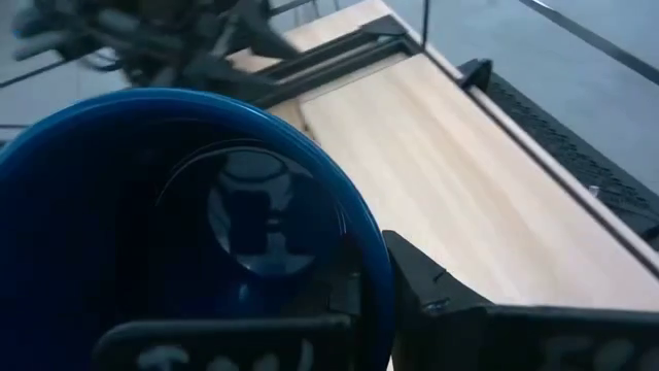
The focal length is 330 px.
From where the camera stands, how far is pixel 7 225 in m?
0.09

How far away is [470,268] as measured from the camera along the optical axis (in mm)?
316

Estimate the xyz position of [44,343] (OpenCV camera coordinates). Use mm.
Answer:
(-85, 47, 98)

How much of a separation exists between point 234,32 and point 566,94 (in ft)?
5.78

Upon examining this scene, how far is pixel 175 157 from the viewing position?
13.1 cm

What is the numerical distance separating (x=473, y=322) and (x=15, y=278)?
0.12 metres

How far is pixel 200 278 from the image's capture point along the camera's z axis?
5.72 inches

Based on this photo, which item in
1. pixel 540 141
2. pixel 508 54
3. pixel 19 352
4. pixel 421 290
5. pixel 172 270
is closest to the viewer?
pixel 421 290

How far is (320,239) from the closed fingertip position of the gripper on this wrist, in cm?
3.4

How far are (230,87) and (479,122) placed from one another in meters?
0.29

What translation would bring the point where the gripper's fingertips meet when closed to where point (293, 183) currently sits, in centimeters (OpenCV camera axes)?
(-2.5, -2.0, 2.8)

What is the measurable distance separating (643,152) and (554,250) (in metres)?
1.50

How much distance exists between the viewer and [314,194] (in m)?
0.14

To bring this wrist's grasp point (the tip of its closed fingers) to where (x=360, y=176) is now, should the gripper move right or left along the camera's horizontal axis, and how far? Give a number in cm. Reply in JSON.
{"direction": "right", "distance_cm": 2.5}

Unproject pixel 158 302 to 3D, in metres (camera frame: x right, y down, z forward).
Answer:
(-0.072, 0.048, 0.138)

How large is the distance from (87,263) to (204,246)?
0.04 metres

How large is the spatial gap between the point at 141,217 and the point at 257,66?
505mm

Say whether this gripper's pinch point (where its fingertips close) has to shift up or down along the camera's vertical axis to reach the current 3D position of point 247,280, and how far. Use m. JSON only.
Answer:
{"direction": "down", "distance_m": 0.023}

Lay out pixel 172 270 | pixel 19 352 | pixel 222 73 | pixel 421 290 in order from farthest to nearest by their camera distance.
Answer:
pixel 222 73, pixel 172 270, pixel 19 352, pixel 421 290

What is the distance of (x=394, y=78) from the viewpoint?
0.47 m

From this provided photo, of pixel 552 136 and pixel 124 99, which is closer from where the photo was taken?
pixel 124 99

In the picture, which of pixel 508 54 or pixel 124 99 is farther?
pixel 508 54

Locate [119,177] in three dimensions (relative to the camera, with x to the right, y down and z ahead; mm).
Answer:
(-75, -3, 119)

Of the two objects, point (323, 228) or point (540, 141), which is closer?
point (323, 228)

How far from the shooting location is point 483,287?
1.002 feet

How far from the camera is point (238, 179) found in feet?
0.46

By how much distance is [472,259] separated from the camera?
32.0 centimetres
